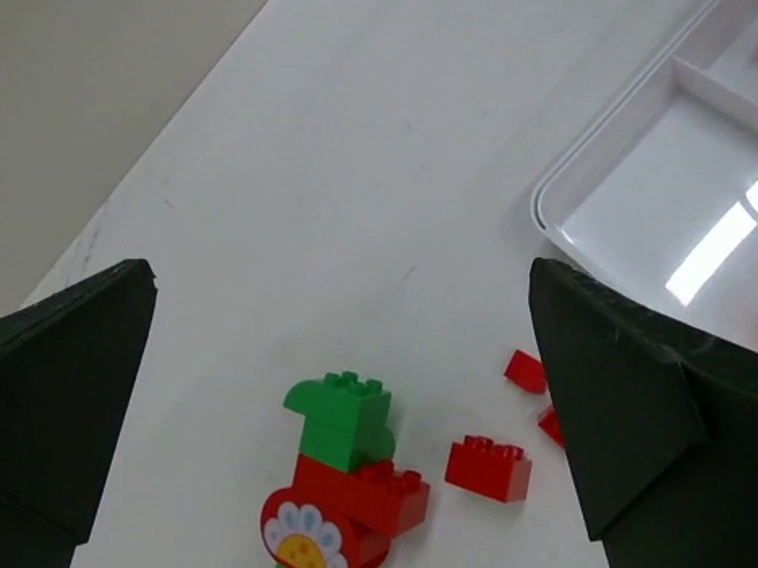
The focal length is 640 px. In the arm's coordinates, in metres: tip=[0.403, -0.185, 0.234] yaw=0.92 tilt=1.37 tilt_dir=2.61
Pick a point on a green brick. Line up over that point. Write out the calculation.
Green brick: pixel (347, 403)
Spot straight below the gripper: (568, 394)
Gap right in the image ≈ -0.097 m
Gap up in the image ≈ -0.003 m
Image right, in the arm's axes = (cos(yaw), sin(yaw)) = (cos(0.92), sin(0.92)) = (0.606, 0.796)
Image up, in the arm's axes = (-sin(yaw), cos(yaw)) = (-0.796, 0.606)
Move = gap right * image right + gap up * image up = -0.097 * (0.606, 0.796) + (-0.003) * (-0.796, 0.606) = (-0.056, -0.079) m
New position = tip + move = (0.403, -0.185) + (-0.056, -0.079) = (0.347, -0.264) m
Distance to move = sqrt((-0.056)^2 + (-0.079)^2) = 0.097 m
Lined up before the move (within 0.02 m)? 0.097 >= 0.02, so no
